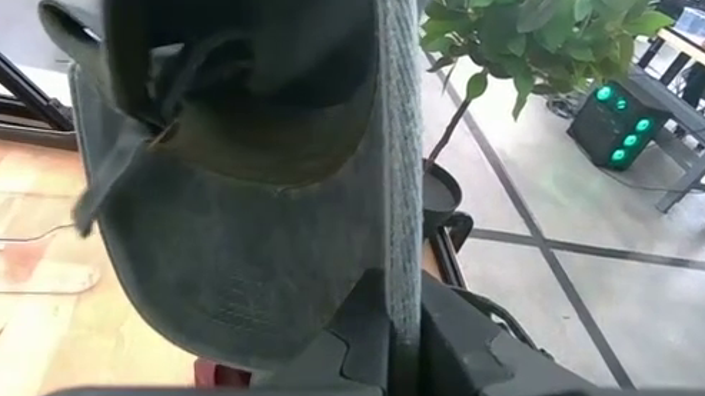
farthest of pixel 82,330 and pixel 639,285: pixel 639,285
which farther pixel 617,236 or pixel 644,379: pixel 617,236
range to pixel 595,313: 2.1 m
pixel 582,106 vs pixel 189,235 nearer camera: pixel 189,235
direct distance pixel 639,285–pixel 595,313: 0.5 m
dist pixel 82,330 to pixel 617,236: 2.9 m
